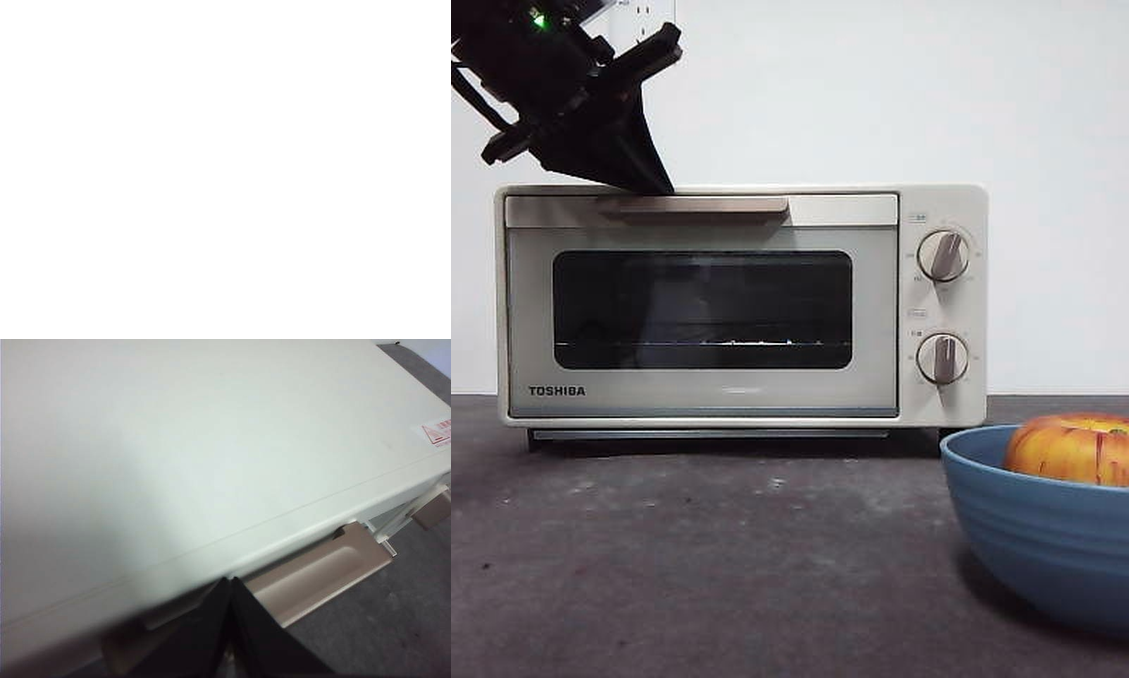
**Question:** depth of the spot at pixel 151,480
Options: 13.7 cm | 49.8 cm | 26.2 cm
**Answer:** 13.7 cm

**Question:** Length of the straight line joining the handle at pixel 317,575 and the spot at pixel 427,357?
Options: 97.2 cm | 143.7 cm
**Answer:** 97.2 cm

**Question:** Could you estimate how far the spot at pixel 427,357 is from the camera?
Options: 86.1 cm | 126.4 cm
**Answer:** 86.1 cm

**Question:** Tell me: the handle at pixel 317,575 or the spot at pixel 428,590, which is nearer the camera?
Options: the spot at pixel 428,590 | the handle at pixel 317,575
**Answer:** the handle at pixel 317,575

